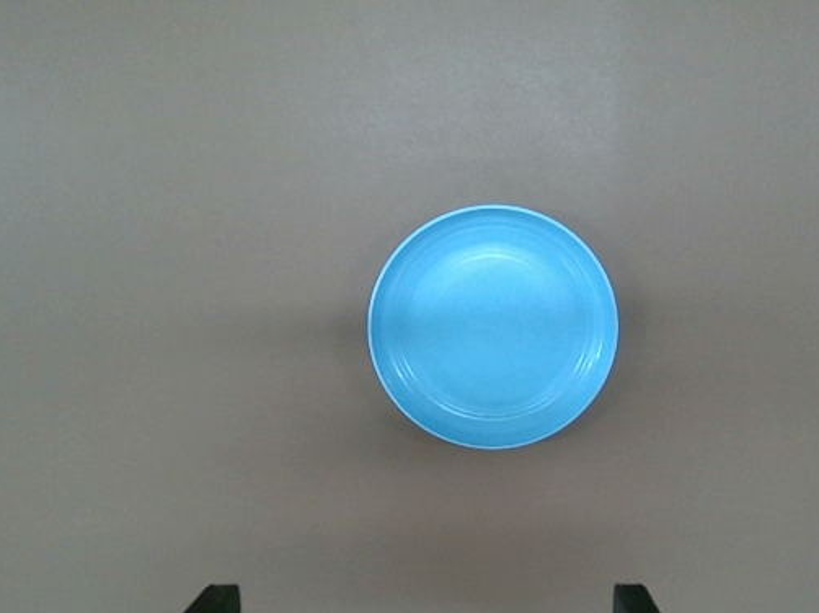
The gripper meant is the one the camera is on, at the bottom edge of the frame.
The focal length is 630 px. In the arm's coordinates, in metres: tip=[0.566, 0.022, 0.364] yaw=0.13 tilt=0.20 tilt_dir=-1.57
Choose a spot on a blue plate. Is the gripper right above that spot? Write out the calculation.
Blue plate: at (491, 328)
Spot straight below the gripper: (466, 311)
Error right in the picture ≈ 0.020 m
Error up in the picture ≈ -0.014 m
Picture right, in the arm's axes = (cos(yaw), sin(yaw)) = (cos(0.13), sin(0.13)) = (0.992, 0.130)
Picture up, in the arm's axes = (-sin(yaw), cos(yaw)) = (-0.130, 0.992)
Move = error right * picture right + error up * picture up = 0.020 * (0.992, 0.130) + (-0.014) * (-0.130, 0.992) = (0.022, -0.011) m
Goal = tip + move = (0.566, 0.022) + (0.022, -0.011) = (0.588, 0.011) m
Length of the move = sqrt(0.022^2 + (-0.011)^2) = 0.025 m
Lined up (within 0.02 m)? 0.025 >= 0.02, so no
